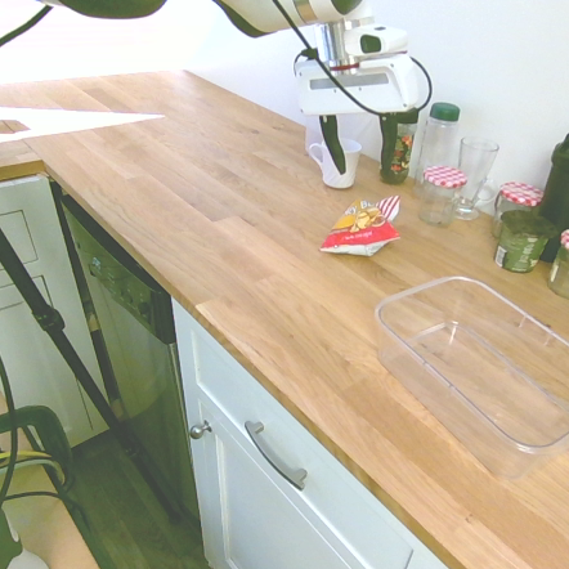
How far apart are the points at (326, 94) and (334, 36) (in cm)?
9.4
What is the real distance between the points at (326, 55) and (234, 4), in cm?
15.0
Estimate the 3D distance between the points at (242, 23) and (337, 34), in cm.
13.1
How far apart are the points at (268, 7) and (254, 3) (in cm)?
1.8
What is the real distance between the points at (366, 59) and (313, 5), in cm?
11.9
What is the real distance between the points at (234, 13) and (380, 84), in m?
0.22
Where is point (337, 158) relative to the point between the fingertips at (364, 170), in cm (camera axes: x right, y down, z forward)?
-4.5, -2.1, 0.4
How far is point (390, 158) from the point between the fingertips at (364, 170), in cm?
5.5
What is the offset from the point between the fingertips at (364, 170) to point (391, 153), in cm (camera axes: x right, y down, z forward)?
4.1, -1.6, -3.9
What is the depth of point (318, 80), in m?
0.77
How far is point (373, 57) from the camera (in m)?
0.69
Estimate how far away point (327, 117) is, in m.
0.80
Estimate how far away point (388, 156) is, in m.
0.78
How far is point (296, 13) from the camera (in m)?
0.62
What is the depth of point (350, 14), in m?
0.67
